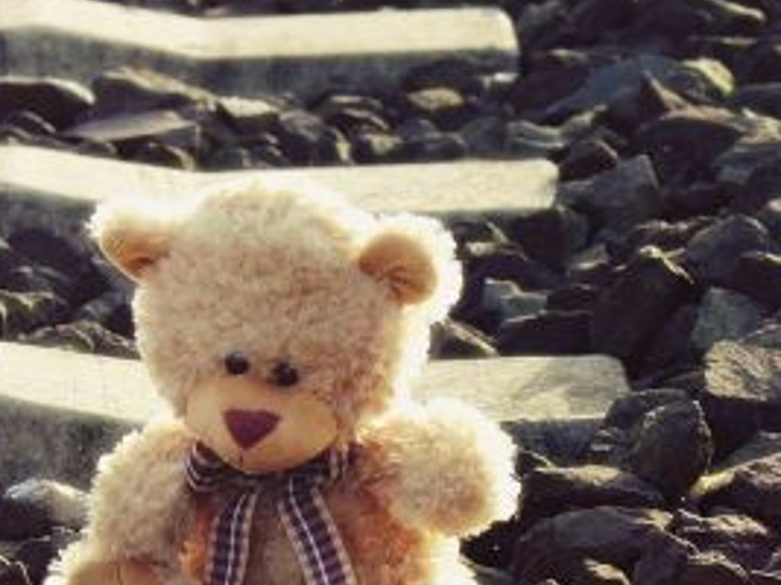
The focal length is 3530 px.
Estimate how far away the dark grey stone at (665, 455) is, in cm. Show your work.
Edges: (673, 399), (673, 501)
True size: about 10.8 cm
Apparent size = 501 - 399 = 102 px
Depth = focal length * true size / apparent size = 3530 * 10.8 / 102 = 373.8 cm
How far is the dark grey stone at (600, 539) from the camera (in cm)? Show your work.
Edges: (518, 543), (665, 530)
True size: about 15.0 cm
Apparent size = sqrt((665 - 518)^2 + (543 - 530)^2) = 148 px
Depth = focal length * true size / apparent size = 3530 * 15.0 / 148 = 357.8 cm
